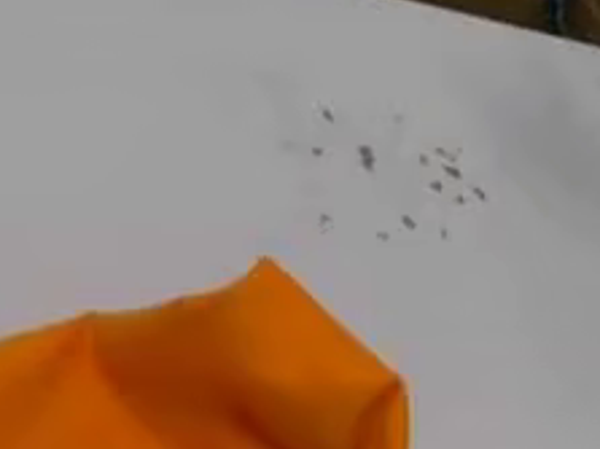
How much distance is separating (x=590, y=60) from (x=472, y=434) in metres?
0.385

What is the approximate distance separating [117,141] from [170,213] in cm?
4.2

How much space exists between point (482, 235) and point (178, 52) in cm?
17.9

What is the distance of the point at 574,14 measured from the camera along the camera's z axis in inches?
77.24

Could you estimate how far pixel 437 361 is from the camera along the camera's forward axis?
0.386 m

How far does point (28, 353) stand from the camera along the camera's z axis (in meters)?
0.279

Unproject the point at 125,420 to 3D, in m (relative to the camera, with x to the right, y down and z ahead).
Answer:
(-0.055, 0.062, 0.278)

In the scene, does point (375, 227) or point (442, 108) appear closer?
point (375, 227)

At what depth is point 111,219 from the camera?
0.359 m

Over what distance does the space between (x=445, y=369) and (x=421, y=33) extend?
261 mm

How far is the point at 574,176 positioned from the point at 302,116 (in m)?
0.187

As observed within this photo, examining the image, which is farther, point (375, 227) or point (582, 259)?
point (582, 259)

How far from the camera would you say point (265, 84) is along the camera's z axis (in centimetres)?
46.3

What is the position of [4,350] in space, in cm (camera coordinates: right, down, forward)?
(-9.2, 4.0, 27.8)

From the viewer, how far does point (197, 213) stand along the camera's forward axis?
381 mm

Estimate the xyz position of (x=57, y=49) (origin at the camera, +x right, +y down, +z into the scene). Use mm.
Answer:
(-108, -77, 411)

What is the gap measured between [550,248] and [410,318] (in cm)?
12.4

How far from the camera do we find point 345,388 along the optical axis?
25.0 cm

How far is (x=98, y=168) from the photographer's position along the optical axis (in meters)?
0.374

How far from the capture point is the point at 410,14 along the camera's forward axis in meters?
0.578
